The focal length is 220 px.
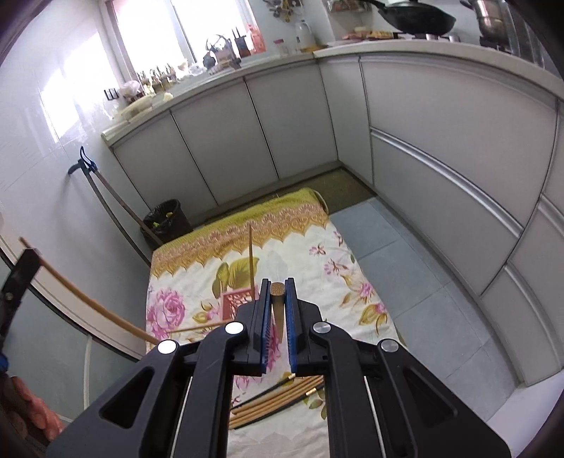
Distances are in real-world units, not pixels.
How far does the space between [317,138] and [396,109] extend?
2.112 feet

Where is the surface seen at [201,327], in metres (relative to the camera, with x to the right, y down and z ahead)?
(-0.186, 0.229, 0.472)

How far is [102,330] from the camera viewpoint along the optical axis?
1.334 ft

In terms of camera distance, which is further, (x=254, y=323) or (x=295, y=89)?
(x=295, y=89)

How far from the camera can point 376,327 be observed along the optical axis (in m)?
0.36

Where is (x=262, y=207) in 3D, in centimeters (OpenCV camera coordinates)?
(-5.3, -8.6, 72.5)

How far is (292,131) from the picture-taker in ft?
3.69

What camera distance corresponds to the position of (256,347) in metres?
0.07

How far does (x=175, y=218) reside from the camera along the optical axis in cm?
97.8

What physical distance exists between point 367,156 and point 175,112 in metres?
0.98

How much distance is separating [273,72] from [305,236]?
0.88 metres

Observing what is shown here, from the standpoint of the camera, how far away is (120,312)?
0.62 metres

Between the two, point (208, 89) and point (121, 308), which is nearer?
point (121, 308)

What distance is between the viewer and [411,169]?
0.66 m

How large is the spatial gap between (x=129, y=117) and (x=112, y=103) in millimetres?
222

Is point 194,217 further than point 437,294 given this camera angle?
Yes

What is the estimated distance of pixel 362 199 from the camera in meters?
1.10

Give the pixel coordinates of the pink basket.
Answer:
(237, 303)
